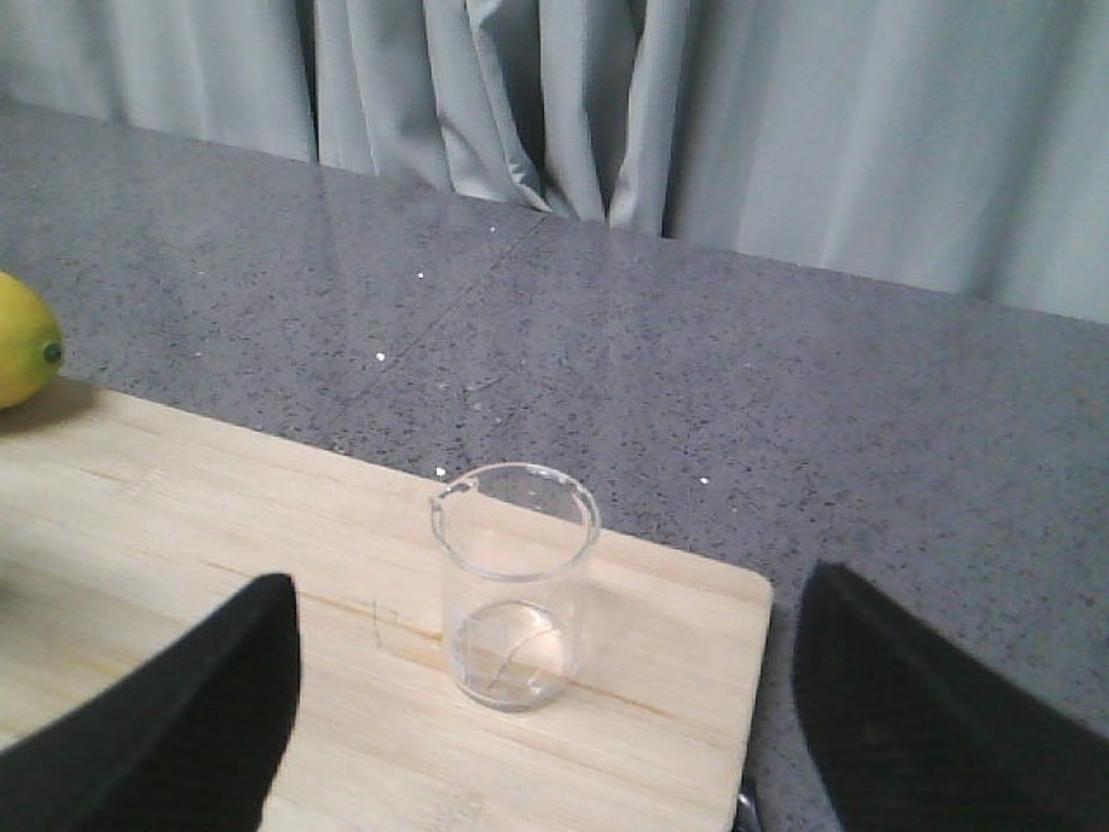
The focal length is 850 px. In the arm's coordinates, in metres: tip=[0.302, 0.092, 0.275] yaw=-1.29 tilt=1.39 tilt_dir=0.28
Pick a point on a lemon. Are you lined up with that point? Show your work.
Lemon: at (21, 338)
Spot straight below the gripper: below the picture
Offset right in the picture: about -0.211 m
Offset up in the picture: about 0.223 m
Picture right, in the arm's axes = (cos(yaw), sin(yaw)) = (cos(-1.29), sin(-1.29)) = (0.277, -0.961)
Picture up, in the arm's axes = (-sin(yaw), cos(yaw)) = (0.961, 0.277)
Move = offset right * picture right + offset up * picture up = -0.211 * (0.277, -0.961) + 0.223 * (0.961, 0.277) = (0.156, 0.265) m
Goal = tip + move = (0.302, 0.092) + (0.156, 0.265) = (0.458, 0.357) m
Distance to move = sqrt(0.156^2 + 0.265^2) = 0.308 m
Lined up (within 0.02 m)? 0.308 >= 0.02, so no
